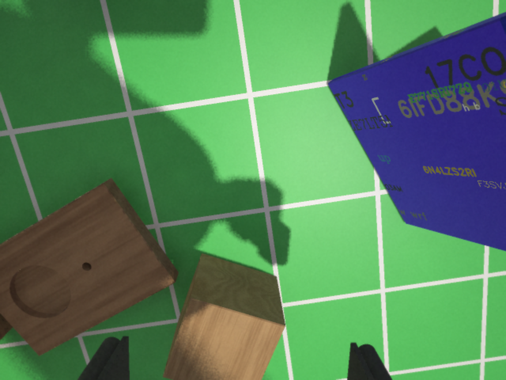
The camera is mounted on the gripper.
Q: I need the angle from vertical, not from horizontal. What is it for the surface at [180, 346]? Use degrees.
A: About 90 deg.
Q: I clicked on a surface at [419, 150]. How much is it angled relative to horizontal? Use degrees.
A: About 72 deg.
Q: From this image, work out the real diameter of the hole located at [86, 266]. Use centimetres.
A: About 0.4 centimetres.
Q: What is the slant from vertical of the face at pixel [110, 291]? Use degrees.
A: About 90 deg.
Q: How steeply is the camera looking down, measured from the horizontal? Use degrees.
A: About 74 deg.
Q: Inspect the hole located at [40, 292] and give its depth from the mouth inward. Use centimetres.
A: About 0.4 centimetres.
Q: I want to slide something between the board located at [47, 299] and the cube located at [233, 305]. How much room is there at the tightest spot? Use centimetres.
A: About 0.7 centimetres.
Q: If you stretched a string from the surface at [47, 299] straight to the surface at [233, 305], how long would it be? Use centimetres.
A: About 9.5 centimetres.
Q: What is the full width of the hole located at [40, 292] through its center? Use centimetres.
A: About 2.8 centimetres.
